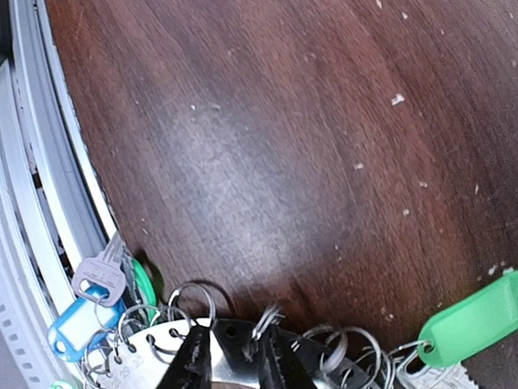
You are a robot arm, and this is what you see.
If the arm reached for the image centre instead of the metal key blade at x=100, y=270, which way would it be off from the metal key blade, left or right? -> right
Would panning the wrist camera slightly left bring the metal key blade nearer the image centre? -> yes
